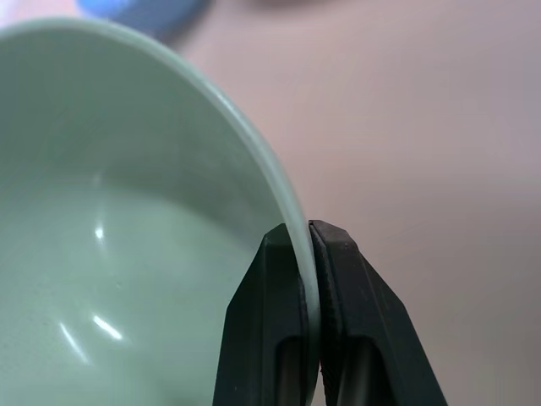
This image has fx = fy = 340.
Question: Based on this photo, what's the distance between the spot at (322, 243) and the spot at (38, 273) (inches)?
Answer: 4.9 inches

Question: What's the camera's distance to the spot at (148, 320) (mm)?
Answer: 131 millimetres

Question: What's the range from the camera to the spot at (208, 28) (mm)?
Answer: 281 millimetres

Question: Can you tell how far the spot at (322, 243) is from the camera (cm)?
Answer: 7.3 centimetres

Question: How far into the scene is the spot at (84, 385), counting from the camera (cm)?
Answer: 13.4 centimetres

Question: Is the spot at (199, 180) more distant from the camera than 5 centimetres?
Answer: yes

